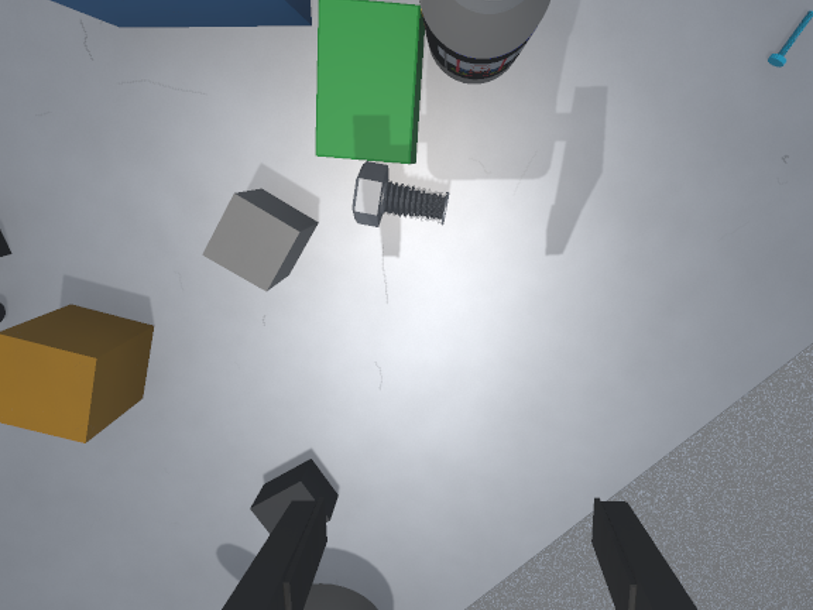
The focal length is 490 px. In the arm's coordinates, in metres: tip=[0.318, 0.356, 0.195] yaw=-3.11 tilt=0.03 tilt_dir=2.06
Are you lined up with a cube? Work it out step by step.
Cube: pixel (260, 237)
Spot straight below the gripper: (455, 337)
Error right in the image ≈ -0.083 m
Error up in the image ≈ 0.058 m
Image right, in the arm's axes = (cos(yaw), sin(yaw)) = (cos(-3.11), sin(-3.11)) = (-1.000, -0.032)
Image up, in the arm's axes = (-sin(yaw), cos(yaw)) = (0.032, -1.000)
Move = error right × image right + error up × image up = -0.083 × (-1.000, -0.032) + 0.058 × (0.032, -1.000) = (0.085, -0.055) m
New position = tip + move = (0.318, 0.356) + (0.085, -0.055) = (0.403, 0.301) m
Distance to move = √(0.085² + (-0.055)²) = 0.101 m
Lined up (within 0.02 m)? 0.101 ≥ 0.02, so no
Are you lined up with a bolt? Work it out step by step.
Bolt: pixel (391, 198)
Spot straight below the gripper: (455, 337)
Error right in the image ≈ -0.028 m
Error up in the image ≈ 0.073 m
Image right, in the arm's axes = (cos(yaw), sin(yaw)) = (cos(-3.11), sin(-3.11)) = (-1.000, -0.032)
Image up, in the arm's axes = (-sin(yaw), cos(yaw)) = (0.032, -1.000)
Move = error right × image right + error up × image up = -0.028 × (-1.000, -0.032) + 0.073 × (0.032, -1.000) = (0.030, -0.072) m
New position = tip + move = (0.318, 0.356) + (0.030, -0.072) = (0.348, 0.284) m
Distance to move = √(0.030² + (-0.072)²) = 0.078 m
Lined up (within 0.02 m)? 0.078 ≥ 0.02, so no
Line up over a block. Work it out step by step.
Block: pixel (292, 487)
Spot straight below the gripper: (455, 337)
Error right in the image ≈ -0.083 m
Error up in the image ≈ -0.073 m
Image right, in the arm's axes = (cos(yaw), sin(yaw)) = (cos(-3.11), sin(-3.11)) = (-1.000, -0.032)
Image up, in the arm's axes = (-sin(yaw), cos(yaw)) = (0.032, -1.000)
Move = error right × image right + error up × image up = -0.083 × (-1.000, -0.032) + (-0.073) × (0.032, -1.000) = (0.081, 0.076) m
New position = tip + move = (0.318, 0.356) + (0.081, 0.076) = (0.399, 0.432) m
Distance to move = √(0.081² + 0.076²) = 0.111 m
Lined up before the move (within 0.02 m)? 0.111 ≥ 0.02, so no
